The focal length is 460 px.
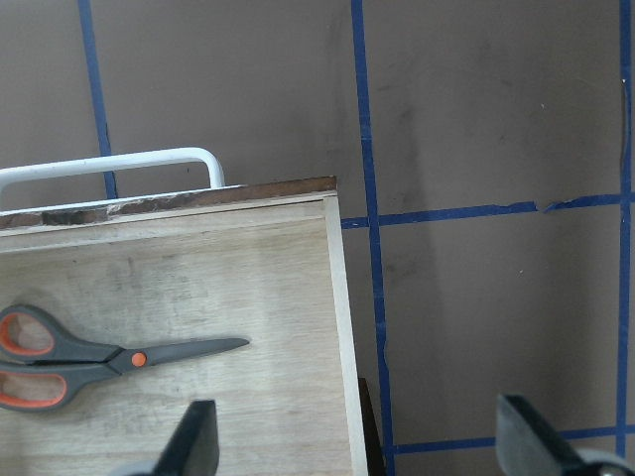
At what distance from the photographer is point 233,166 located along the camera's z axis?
0.431m

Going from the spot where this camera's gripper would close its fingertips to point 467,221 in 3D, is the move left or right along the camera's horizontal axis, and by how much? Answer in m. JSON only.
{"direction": "right", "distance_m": 0.127}

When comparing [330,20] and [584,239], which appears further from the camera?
[584,239]

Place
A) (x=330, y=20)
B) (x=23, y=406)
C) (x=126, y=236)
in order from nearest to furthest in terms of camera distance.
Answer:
(x=126, y=236)
(x=23, y=406)
(x=330, y=20)

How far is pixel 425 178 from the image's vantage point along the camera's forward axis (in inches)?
16.99

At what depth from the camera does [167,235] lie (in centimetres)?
34.2

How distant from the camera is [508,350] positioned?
457mm

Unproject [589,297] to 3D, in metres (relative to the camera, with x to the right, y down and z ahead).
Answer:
(0.261, 0.062, 0.448)

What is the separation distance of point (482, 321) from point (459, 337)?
0.090 ft

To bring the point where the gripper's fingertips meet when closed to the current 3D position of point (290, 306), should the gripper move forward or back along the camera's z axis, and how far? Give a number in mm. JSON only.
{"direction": "forward", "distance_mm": 180}

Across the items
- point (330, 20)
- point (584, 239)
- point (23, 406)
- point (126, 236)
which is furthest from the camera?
point (584, 239)

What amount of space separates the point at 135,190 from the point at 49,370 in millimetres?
176

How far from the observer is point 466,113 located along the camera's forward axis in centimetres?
42.2

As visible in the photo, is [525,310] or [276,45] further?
[525,310]

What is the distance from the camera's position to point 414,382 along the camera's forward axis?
1.519 feet

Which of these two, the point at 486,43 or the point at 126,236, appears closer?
the point at 126,236

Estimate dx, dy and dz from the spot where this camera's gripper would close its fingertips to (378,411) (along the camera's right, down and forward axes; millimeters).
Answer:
(45, 120, 308)

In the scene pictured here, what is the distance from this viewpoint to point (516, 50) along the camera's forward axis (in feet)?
1.356

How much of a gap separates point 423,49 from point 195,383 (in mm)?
342

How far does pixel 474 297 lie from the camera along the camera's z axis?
44.9 centimetres

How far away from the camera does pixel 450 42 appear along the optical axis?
41.2 centimetres

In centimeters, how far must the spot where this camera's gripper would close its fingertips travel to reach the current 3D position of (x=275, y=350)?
18.9

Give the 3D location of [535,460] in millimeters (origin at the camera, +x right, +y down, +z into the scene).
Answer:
(55, 59, 119)

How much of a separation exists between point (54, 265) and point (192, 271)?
10.7 centimetres

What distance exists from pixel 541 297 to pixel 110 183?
43.0cm

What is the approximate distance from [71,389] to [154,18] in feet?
1.047

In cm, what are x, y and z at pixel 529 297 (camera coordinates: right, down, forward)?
(20.2, 6.2, 44.9)
